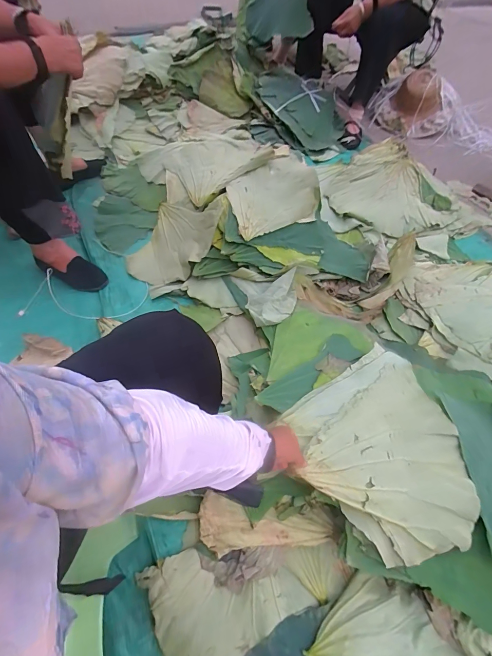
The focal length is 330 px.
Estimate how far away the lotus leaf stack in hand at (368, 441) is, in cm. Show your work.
Edges: (339, 374), (467, 550)
True size ≈ 40.5 cm
Size in the image = √((467 - 339)² + (550 - 374)²) = 218 px
Distance from the camera = focal length × true size / size in the image = 330 × 40.5 / 218 = 61.3 cm
